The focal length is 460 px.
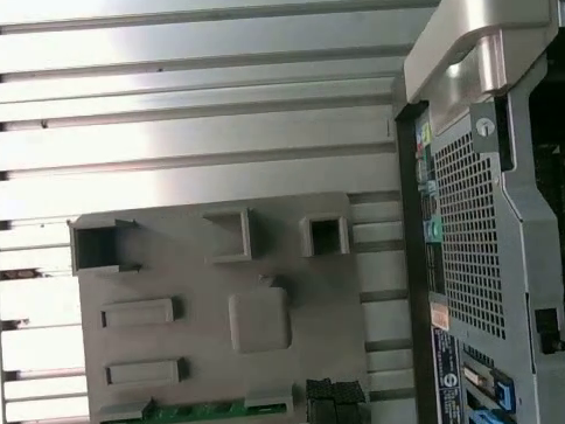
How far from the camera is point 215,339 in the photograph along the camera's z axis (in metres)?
0.358

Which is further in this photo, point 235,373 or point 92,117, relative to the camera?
point 92,117

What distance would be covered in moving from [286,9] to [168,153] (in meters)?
0.152

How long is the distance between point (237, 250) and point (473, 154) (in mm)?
189

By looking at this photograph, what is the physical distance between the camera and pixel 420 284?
0.347 m

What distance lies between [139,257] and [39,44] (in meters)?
0.193

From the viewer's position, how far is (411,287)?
348 millimetres

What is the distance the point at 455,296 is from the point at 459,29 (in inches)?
6.29

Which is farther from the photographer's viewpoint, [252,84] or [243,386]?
[252,84]

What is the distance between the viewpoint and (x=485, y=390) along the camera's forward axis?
0.294 metres

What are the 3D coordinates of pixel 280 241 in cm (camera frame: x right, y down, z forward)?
(-0.1, 2.3, 36.2)

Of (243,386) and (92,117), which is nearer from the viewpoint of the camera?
(243,386)

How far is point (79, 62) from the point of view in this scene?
384mm

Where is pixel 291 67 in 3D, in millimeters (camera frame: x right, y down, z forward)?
(7, -118, 380)

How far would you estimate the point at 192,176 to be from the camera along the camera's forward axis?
37.4 centimetres

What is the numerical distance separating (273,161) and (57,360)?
23.2 centimetres

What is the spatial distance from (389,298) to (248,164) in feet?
0.512

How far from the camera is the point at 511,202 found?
8.20 inches

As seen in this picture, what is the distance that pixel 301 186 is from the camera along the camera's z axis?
14.63 inches

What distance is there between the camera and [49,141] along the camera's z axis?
1.248 feet

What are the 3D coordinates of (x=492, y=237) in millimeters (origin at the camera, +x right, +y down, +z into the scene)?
(107, 13, 230)
